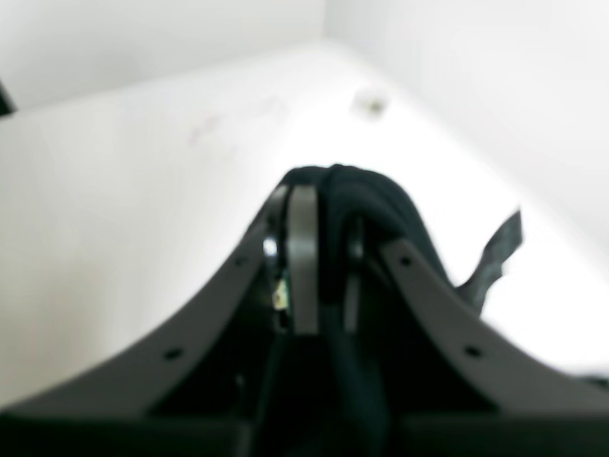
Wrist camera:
Between pixel (275, 39) and pixel (181, 279), the one closer to the camera is pixel (181, 279).
The straight-line distance between pixel (434, 65) and pixel (573, 201) is three hundred thirty-six millimetres.
Taking depth into account, pixel (255, 278) and pixel (254, 109) are five hundred fifty-seven millimetres apart.
Of pixel (255, 278) and pixel (254, 109), the lower depth value goes to pixel (255, 278).
From the viewpoint of this photo, pixel (434, 65) is six hundred thirty-one millimetres away.
Pixel (573, 201) sits five hundred twelve millimetres from the camera.
In camera coordinates, pixel (24, 336) has a depth of three hundred forty-one millimetres.
